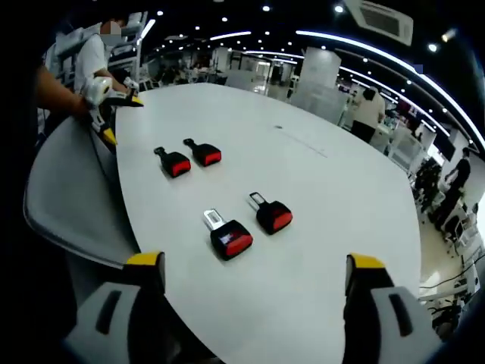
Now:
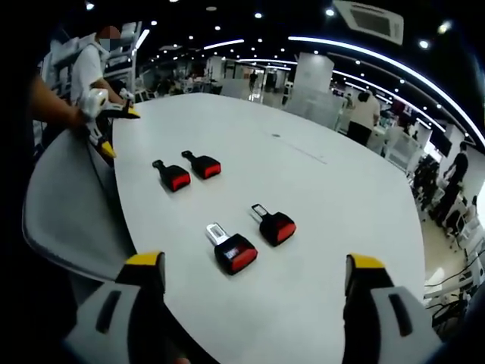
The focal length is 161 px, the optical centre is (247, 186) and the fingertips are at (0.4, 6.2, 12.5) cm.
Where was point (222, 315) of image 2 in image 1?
[216, 302]
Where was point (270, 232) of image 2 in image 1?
[267, 220]
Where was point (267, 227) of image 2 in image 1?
[263, 215]
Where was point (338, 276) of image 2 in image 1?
[336, 270]
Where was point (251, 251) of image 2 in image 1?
[246, 237]
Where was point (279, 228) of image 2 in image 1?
[275, 216]
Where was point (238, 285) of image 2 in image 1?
[233, 272]
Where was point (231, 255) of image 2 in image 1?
[226, 240]
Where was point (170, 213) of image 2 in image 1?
[170, 199]
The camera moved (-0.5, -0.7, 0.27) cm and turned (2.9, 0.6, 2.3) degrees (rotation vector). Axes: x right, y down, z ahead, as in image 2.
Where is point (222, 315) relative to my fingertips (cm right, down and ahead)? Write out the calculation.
Match in image 1: (216, 302)
Lens distortion: too large to triangulate
Depth by eye: about 15.1 cm
Right of the camera: about -3.1 cm
Down from the camera: about 16.1 cm
From the fingertips = (right, down, depth) - fingertips = (-3.1, 16.1, 15.1) - (0.4, 6.2, 12.5) = (-3.5, 9.9, 2.6) cm
Between the fingers? no
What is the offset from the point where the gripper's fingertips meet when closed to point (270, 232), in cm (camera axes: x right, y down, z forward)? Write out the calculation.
Match in image 1: (267, 220)
Lens distortion: small
Corrected for the turn = (267, 220) rotated by (-2.9, -0.6, -2.3) degrees = (267, 228)
Parallax in y = 228 - 232 = -4 px, too small to triangulate
Depth by eye: about 24.5 cm
Right of the camera: about 3.7 cm
Down from the camera: about 7.3 cm
From the fingertips = (right, down, depth) - fingertips = (3.7, 7.3, 24.5) - (0.4, 6.2, 12.5) = (3.3, 1.1, 12.0) cm
Between the fingers? no
